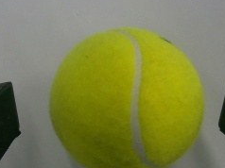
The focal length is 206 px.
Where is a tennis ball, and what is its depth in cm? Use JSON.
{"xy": [127, 103], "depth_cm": 6.6}
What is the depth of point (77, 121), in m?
0.072
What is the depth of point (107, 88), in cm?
6.7
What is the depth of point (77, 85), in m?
0.073
